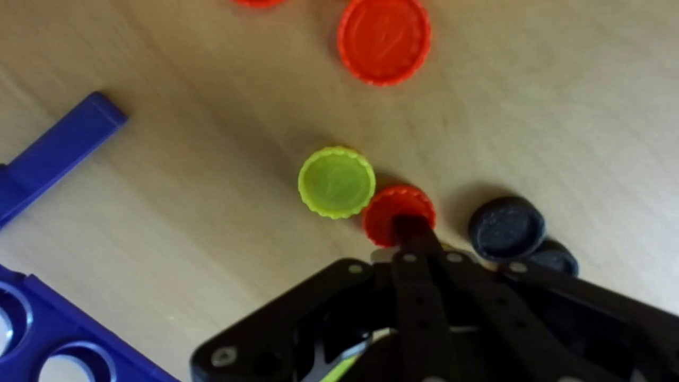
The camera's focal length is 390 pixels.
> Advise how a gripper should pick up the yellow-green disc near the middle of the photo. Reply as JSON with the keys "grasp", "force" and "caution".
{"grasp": "pinch the rim from opposite sides", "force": "light", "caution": "avoid pushing the red disc right beside it"}
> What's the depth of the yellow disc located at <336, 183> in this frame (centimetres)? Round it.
about 16cm
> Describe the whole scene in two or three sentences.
Small round discs with raised rims, in red, yellow-green and black, lie on a light wood-toned surface. Blue plastic parts, including a piece with round holes, sit at the left. A black gripper reaches in from the bottom edge over some of the discs.
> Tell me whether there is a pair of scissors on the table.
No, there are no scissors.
